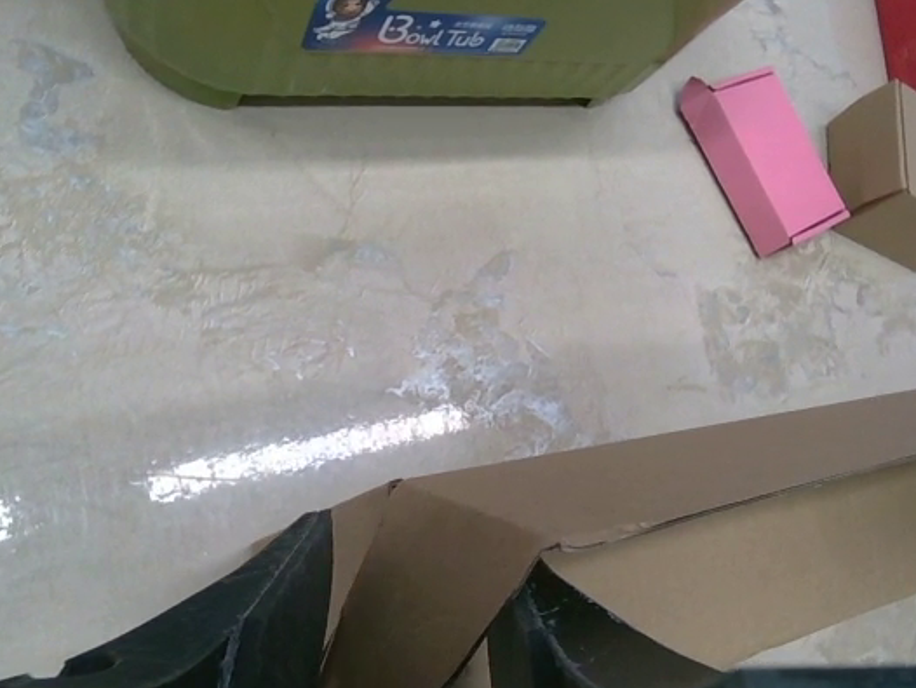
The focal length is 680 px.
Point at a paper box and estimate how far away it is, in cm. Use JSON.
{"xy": [742, 122], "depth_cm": 48.4}
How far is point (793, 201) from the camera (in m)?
0.490
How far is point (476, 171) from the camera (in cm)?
40.8
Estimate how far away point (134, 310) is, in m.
0.310
